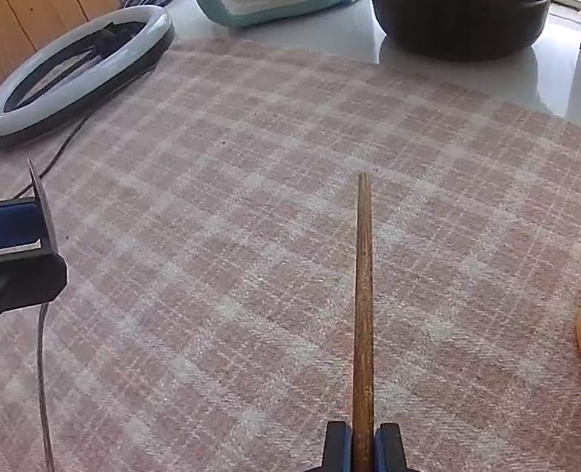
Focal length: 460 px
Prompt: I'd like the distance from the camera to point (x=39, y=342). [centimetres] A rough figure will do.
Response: 26 centimetres.

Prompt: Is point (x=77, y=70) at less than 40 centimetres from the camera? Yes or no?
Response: No.

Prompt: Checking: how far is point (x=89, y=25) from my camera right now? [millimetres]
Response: 547 millimetres.

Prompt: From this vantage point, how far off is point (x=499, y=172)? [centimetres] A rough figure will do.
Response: 25 centimetres.

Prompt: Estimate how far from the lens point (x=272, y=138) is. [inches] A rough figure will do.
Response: 12 inches.

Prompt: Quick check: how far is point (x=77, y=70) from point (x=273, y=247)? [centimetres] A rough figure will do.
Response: 41 centimetres.

